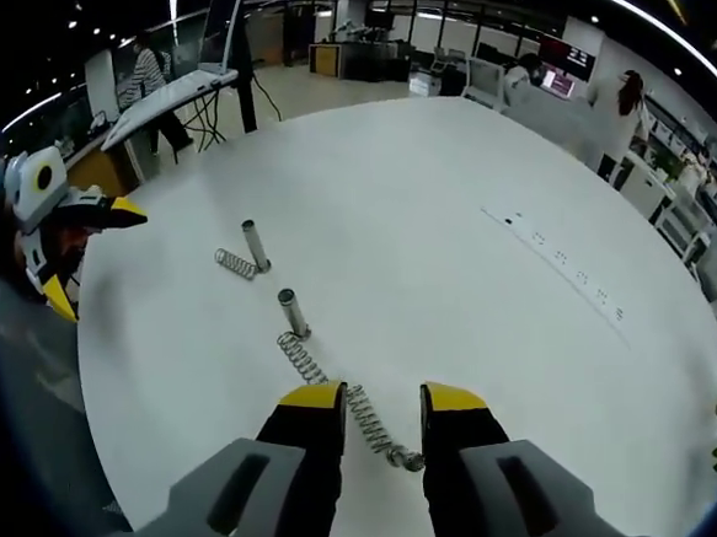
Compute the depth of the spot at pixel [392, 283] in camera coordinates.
244 mm
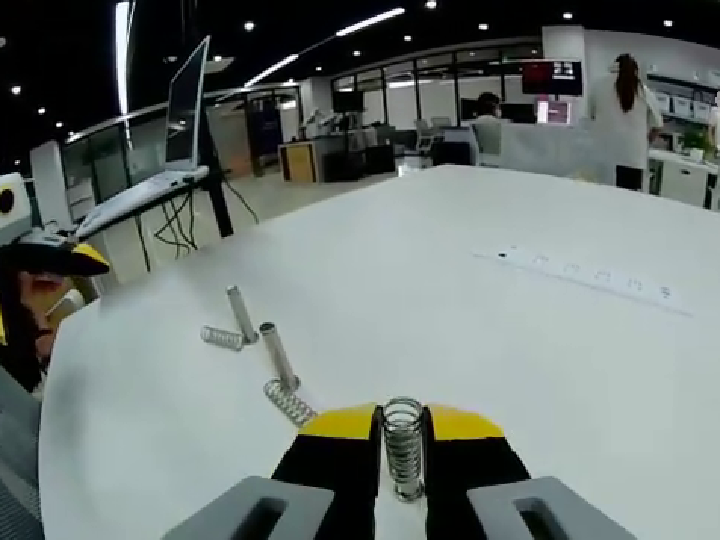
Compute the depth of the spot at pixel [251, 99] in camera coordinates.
5359 mm
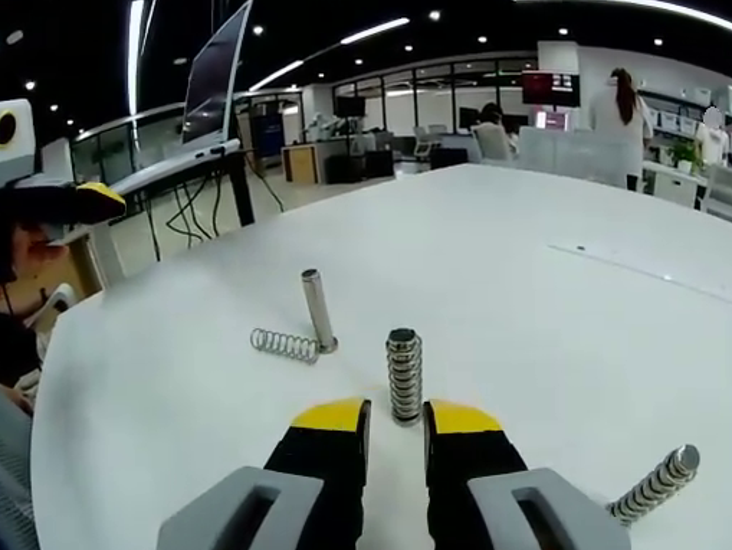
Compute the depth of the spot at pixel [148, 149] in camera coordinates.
4547 mm
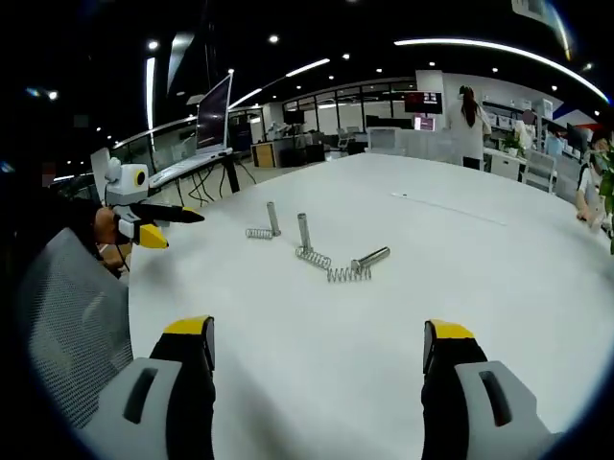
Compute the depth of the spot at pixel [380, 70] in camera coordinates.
4156 mm
